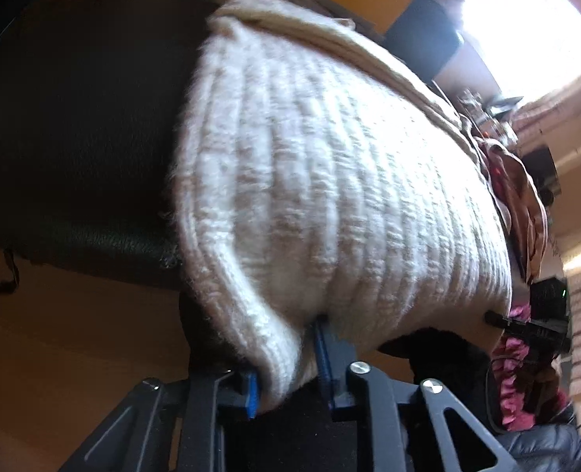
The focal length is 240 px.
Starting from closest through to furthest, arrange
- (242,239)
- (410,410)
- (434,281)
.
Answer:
(410,410) < (242,239) < (434,281)

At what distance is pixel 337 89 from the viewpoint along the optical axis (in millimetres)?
161

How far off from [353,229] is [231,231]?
0.186 ft

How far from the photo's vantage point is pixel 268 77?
137mm

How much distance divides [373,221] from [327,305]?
1.93 inches

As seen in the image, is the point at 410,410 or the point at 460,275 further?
the point at 460,275

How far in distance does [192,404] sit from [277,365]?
3.8cm

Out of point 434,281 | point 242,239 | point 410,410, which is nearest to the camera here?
point 410,410

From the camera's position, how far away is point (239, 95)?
0.117 metres

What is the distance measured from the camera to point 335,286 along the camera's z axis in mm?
111

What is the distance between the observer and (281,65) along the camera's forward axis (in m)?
0.150

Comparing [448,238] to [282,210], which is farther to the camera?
[448,238]

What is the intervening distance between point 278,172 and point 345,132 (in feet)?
0.193

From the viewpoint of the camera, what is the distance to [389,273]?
0.120 m

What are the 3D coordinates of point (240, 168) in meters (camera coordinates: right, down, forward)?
(-0.022, -0.030, 0.103)

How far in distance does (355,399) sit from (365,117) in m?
0.171

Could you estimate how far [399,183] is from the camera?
5.57 inches

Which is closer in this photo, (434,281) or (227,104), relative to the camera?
(227,104)

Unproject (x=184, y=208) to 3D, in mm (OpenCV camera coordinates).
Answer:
(-41, -11, 87)

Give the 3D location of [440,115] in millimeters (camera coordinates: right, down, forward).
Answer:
(214, -181, 273)

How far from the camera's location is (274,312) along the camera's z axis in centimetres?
10.1

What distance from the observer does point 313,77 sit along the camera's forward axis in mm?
157

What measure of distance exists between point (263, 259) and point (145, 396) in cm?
7.3
